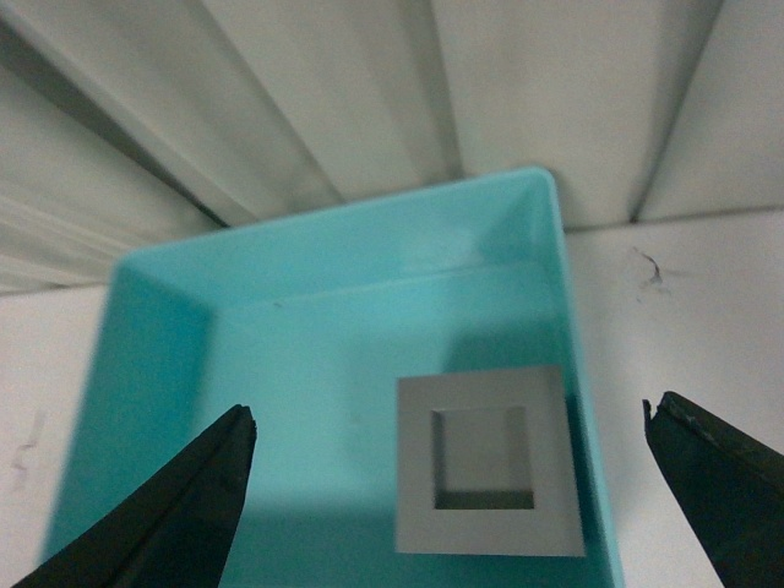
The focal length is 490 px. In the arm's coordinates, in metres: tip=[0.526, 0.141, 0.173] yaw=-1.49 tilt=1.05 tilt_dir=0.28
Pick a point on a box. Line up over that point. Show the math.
Box: at (295, 317)
Going straight down, the gripper lands at: (517, 497)
Error right in the image ≈ -0.176 m
Error up in the image ≈ 0.156 m
Image right, in the arm's axes = (cos(yaw), sin(yaw)) = (cos(-1.49), sin(-1.49)) = (0.081, -0.997)
Image up, in the arm's axes = (-sin(yaw), cos(yaw)) = (0.997, 0.081)
Move = error right × image right + error up × image up = -0.176 × (0.081, -0.997) + 0.156 × (0.997, 0.081) = (0.141, 0.188) m
New position = tip + move = (0.526, 0.141) + (0.141, 0.188) = (0.667, 0.329) m
Length of the move = √(0.141² + 0.188²) = 0.235 m
Lined up already (within 0.02 m)? 0.235 ≥ 0.02, so no
